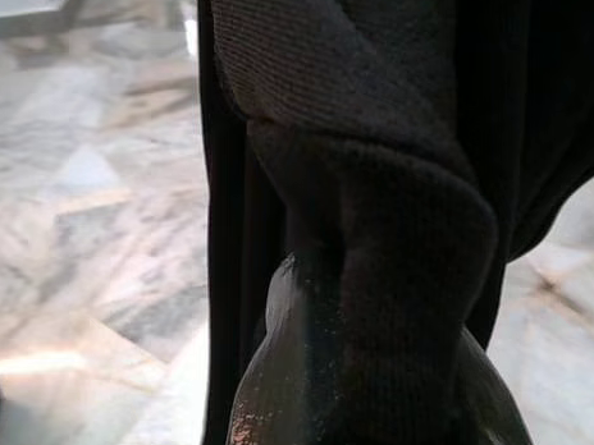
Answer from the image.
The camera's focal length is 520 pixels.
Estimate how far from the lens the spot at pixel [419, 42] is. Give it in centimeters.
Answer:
6.4cm, roughly.
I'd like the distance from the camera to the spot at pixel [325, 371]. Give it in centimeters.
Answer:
It's 6.0cm away.
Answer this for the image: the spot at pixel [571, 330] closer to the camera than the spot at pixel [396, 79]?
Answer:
no
